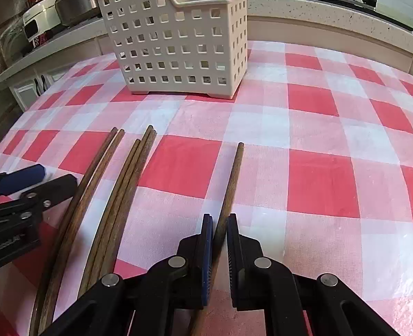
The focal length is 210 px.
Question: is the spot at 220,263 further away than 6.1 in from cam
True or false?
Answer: false

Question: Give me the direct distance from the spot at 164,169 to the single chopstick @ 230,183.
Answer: around 2.2 in

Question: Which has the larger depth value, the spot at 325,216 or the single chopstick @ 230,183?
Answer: the single chopstick @ 230,183

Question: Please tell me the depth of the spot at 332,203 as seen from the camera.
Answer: around 5.0 in

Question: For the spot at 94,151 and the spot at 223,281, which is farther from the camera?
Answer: the spot at 94,151

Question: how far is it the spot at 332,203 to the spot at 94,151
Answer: around 8.6 in

